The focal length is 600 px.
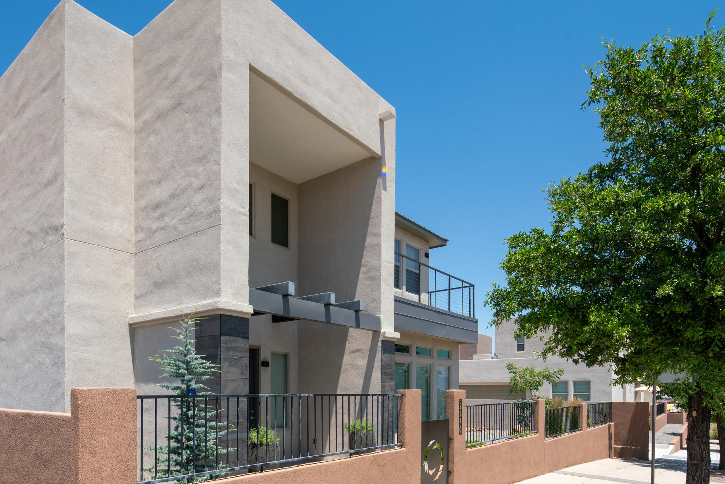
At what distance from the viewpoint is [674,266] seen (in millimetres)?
8222

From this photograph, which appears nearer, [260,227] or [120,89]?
[120,89]

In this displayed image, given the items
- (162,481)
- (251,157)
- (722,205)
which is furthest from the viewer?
(251,157)

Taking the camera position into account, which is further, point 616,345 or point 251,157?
point 251,157

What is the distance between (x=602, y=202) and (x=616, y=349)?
223cm

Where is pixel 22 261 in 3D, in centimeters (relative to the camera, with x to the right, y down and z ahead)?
(-671, 39, 1172)

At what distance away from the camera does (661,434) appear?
1256 inches

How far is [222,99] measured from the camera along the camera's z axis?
9595 millimetres

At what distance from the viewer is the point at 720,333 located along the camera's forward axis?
25.7 feet

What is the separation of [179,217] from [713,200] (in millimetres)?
8174

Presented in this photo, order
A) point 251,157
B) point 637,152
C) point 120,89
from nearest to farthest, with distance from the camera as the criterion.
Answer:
point 637,152
point 120,89
point 251,157

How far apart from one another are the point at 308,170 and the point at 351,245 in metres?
2.20

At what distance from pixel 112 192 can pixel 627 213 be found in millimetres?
8889

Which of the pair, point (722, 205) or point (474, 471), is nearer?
point (722, 205)

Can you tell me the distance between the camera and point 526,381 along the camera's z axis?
92.7ft

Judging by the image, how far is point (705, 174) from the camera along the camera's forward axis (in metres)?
8.49

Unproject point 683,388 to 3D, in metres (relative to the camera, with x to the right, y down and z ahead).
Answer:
(4.77, 2.17, 8.96)

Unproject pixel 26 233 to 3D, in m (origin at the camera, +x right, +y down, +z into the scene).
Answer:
(-6.58, -0.17, 11.63)

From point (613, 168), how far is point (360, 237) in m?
5.93

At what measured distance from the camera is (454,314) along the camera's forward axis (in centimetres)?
1851

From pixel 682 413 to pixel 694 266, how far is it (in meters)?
37.2

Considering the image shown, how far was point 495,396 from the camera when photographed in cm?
3636

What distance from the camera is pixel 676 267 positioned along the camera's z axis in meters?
8.20
